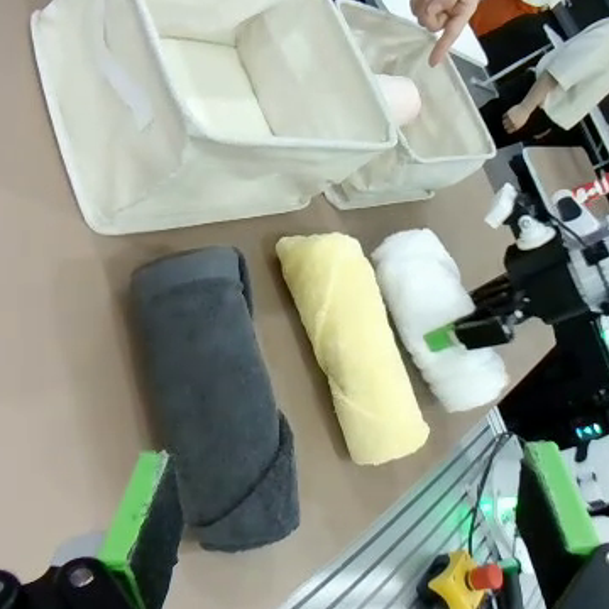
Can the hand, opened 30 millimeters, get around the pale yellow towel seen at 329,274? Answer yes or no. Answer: no
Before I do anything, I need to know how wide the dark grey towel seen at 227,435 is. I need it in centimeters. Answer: roughly 8.4 centimeters
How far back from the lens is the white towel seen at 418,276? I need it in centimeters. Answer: roughly 66.6 centimeters
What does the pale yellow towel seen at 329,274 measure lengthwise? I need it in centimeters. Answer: roughly 21.2 centimeters
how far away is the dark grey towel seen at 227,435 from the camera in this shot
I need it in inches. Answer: roughly 15.1 inches
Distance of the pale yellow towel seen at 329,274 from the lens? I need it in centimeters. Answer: roughly 54.7 centimeters
